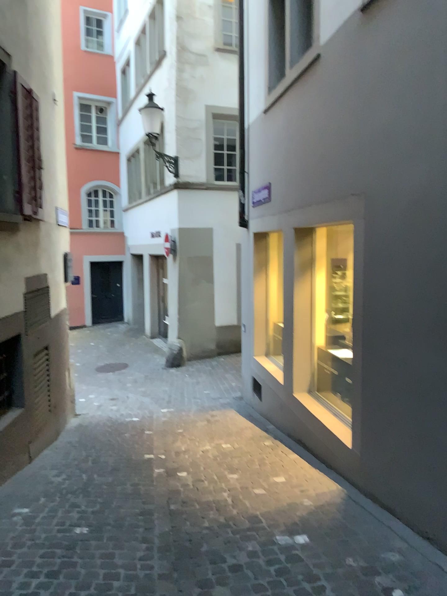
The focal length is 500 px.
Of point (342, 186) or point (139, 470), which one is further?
point (139, 470)

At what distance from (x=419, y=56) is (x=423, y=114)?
34 cm

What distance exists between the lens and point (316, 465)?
13.9 ft

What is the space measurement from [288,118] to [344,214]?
151 centimetres

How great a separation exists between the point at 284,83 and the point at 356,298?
2.52 m

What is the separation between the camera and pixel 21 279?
14.0ft

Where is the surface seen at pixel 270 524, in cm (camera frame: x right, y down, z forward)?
(30, 147, 314)

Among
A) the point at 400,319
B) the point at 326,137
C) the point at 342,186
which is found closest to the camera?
the point at 400,319

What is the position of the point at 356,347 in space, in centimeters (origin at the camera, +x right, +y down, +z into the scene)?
(95, 40, 354)

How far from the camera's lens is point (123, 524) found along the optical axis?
10.5ft

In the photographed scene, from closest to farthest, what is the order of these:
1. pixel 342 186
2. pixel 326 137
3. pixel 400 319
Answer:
pixel 400 319 → pixel 342 186 → pixel 326 137

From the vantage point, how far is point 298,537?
292 centimetres

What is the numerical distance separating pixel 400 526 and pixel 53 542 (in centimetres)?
207

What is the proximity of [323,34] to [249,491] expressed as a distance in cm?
364

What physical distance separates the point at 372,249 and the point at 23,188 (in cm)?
305

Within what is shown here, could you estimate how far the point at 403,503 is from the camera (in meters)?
3.03

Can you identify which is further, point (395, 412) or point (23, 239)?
point (23, 239)

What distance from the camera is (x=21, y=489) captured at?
375cm

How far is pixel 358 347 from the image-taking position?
11.5 feet

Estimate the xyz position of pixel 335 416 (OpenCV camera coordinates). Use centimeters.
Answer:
(99, 110, 435)

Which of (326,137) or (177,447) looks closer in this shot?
(326,137)

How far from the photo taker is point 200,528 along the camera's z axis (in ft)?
10.3

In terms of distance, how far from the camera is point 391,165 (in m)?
3.06
